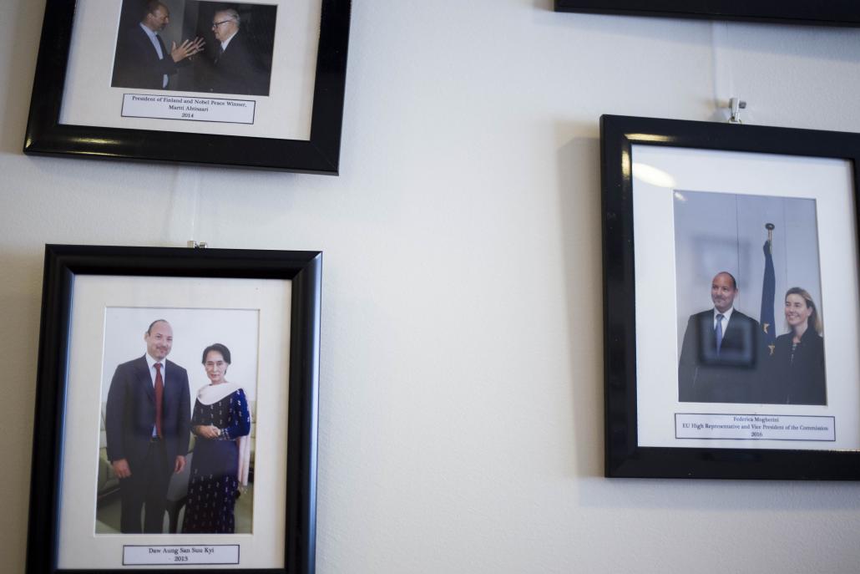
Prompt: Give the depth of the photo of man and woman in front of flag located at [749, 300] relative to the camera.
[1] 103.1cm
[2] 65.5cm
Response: [1] 103.1cm

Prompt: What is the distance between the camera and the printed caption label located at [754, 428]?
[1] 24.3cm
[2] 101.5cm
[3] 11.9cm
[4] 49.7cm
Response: [2] 101.5cm

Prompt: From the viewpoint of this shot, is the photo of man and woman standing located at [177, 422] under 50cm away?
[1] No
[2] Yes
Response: [1] No

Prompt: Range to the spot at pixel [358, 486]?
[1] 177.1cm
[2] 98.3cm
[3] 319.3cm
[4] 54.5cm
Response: [2] 98.3cm

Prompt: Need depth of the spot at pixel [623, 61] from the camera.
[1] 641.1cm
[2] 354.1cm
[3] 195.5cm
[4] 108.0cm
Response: [4] 108.0cm

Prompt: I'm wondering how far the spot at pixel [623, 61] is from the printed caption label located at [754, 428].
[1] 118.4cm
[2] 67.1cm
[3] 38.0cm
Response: [3] 38.0cm

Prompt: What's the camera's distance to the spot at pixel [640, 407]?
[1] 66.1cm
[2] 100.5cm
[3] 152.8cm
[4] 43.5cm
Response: [2] 100.5cm

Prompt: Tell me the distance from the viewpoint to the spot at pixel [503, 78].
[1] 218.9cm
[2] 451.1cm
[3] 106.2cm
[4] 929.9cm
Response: [3] 106.2cm

